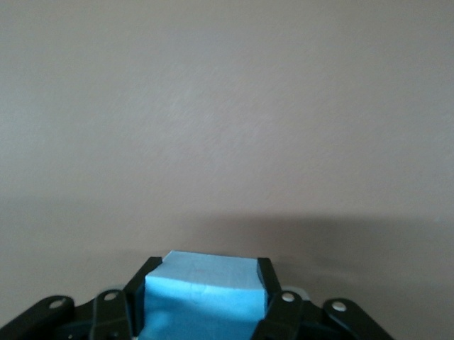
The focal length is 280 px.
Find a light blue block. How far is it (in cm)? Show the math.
Location: (202, 297)
Endpoints: (145, 295), (264, 295)
Size in pixels = 264 - 145 = 119 px
Actual size ≈ 5.4 cm
Distance from the camera = focal length · actual size / size in pixels = 280 · 5.4 / 119 = 12.7 cm
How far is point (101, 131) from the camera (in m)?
0.187
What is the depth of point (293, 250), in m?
0.175
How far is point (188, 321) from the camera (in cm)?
12.1
